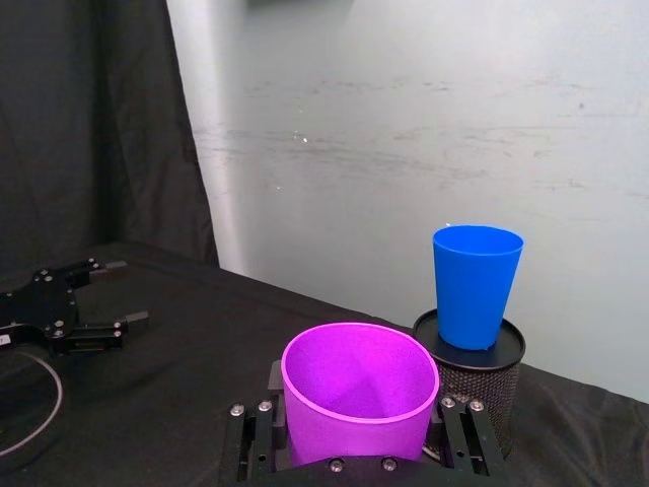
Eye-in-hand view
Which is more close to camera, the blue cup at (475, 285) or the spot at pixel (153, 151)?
The blue cup at (475, 285).
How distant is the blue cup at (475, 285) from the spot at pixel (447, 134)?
Around 471 mm.
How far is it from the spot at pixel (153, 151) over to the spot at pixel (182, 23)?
Around 325 mm.
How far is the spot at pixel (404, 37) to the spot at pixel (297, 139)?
Around 301 mm.
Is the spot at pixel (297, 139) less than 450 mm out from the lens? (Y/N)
N.
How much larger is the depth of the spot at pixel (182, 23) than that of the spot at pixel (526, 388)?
Around 553 mm.
